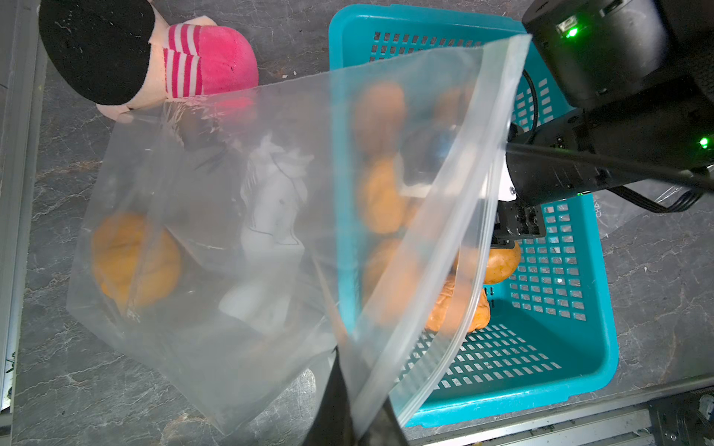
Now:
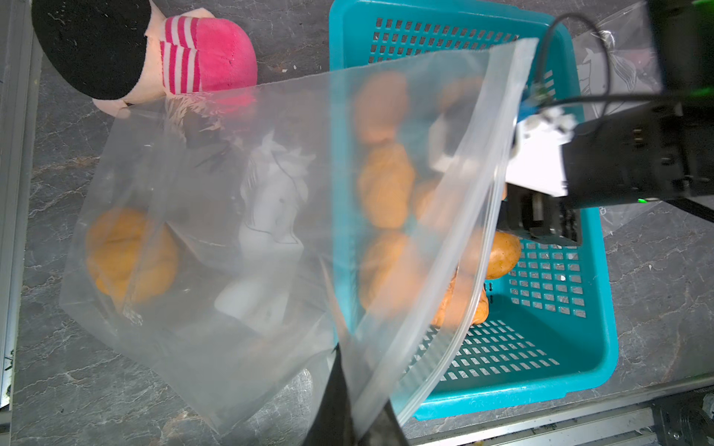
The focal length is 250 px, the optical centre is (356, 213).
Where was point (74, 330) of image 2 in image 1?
[75, 332]
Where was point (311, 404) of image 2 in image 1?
[310, 405]
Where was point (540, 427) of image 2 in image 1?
[538, 429]
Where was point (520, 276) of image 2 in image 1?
[520, 280]
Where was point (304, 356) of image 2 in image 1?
[305, 358]
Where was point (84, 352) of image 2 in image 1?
[85, 354]
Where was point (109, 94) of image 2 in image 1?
[113, 99]
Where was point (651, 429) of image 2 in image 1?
[648, 430]
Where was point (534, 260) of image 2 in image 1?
[533, 264]
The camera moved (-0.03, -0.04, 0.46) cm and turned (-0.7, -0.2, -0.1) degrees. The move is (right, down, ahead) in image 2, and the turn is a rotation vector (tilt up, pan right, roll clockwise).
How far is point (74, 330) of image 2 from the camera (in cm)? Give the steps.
Match in image 1: (75, 332)
Lens distortion: small
Without the rotation = (75, 332) rotated by (0.7, 0.2, 0.1) degrees = (78, 327)
Parallax in x = 78 − 74 = 4 px, too small to triangulate
Depth ≈ 25.6 cm
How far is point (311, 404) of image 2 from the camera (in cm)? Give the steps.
Match in image 1: (310, 405)
Lens distortion: small, but non-square pixels can throw off triangulation
Depth ≈ 28.2 cm
